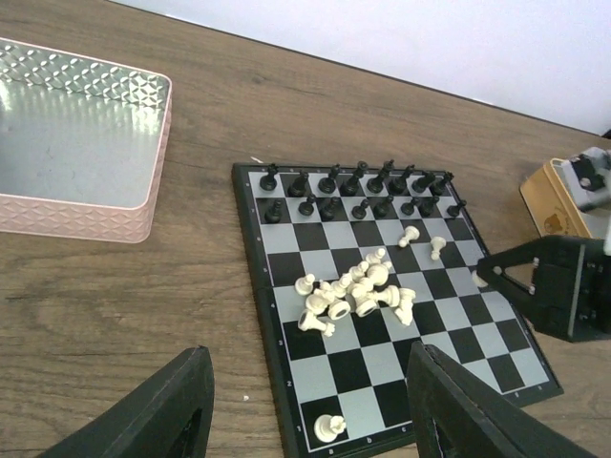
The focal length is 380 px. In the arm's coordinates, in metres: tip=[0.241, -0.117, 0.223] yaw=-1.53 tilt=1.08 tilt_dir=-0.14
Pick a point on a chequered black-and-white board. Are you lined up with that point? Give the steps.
Chequered black-and-white board: at (347, 374)
Where the gripper would land, going straight down: (217, 450)
Error right in the picture ~ 0.094 m
Error up in the picture ~ 0.055 m
Picture right, in the arm's axes = (cos(yaw), sin(yaw)) = (cos(-1.53), sin(-1.53)) = (0.041, -0.999)
Picture up, in the arm's axes = (-sin(yaw), cos(yaw)) = (0.999, 0.041)
Move = error right * picture right + error up * picture up = 0.094 * (0.041, -0.999) + 0.055 * (0.999, 0.041) = (0.059, -0.092) m
Goal = tip + move = (0.241, -0.117) + (0.059, -0.092) = (0.300, -0.209) m
Distance to move = sqrt(0.059**2 + (-0.092)**2) = 0.109 m
Lined up (within 0.02 m)? 0.109 >= 0.02, so no
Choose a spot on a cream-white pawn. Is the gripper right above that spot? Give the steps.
Cream-white pawn: at (329, 426)
Where the gripper would land, going straight down: (217, 450)
Error right in the picture ~ 0.071 m
Error up in the picture ~ 0.013 m
Picture right, in the arm's axes = (cos(yaw), sin(yaw)) = (cos(-1.53), sin(-1.53)) = (0.041, -0.999)
Picture up, in the arm's axes = (-sin(yaw), cos(yaw)) = (0.999, 0.041)
Move = error right * picture right + error up * picture up = 0.071 * (0.041, -0.999) + 0.013 * (0.999, 0.041) = (0.016, -0.070) m
Goal = tip + move = (0.241, -0.117) + (0.016, -0.070) = (0.257, -0.187) m
Distance to move = sqrt(0.016**2 + (-0.070)**2) = 0.072 m
Lined up (within 0.02 m)? 0.072 >= 0.02, so no
